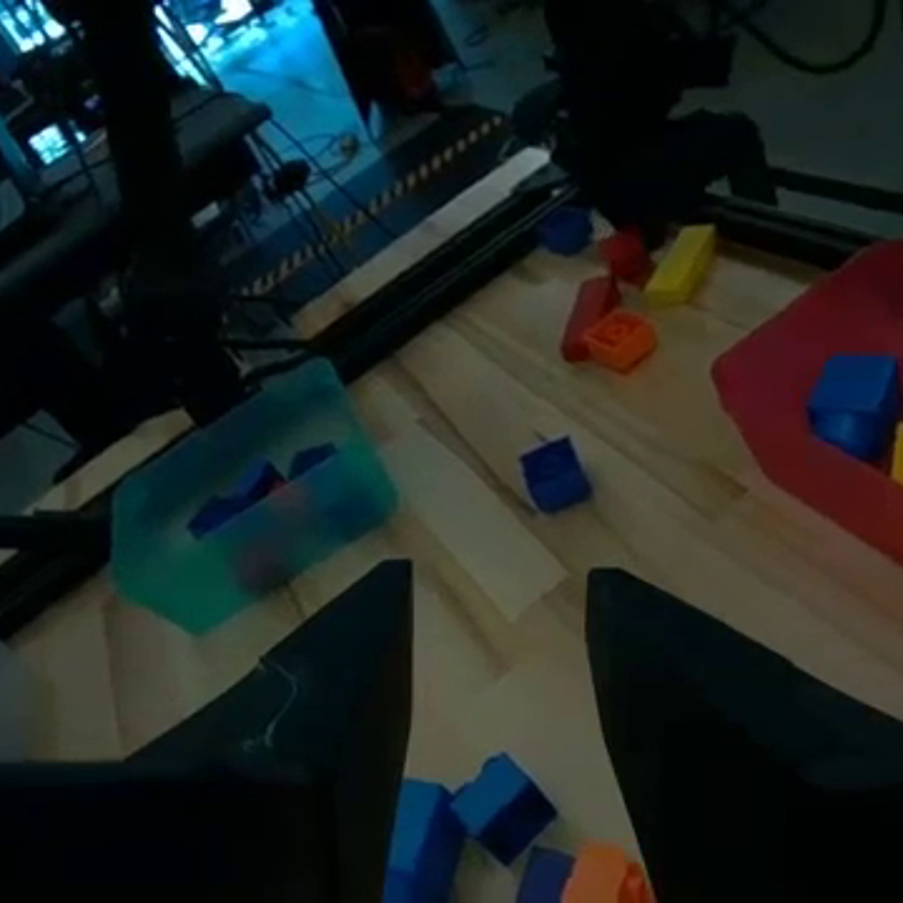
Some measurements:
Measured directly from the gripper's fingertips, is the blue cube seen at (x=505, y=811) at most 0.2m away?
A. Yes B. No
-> B
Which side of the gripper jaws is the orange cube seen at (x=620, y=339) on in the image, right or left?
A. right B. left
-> A
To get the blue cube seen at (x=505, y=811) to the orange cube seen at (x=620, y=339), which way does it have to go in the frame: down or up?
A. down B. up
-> B
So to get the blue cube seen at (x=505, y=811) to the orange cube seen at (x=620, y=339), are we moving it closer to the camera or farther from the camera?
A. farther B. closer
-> A
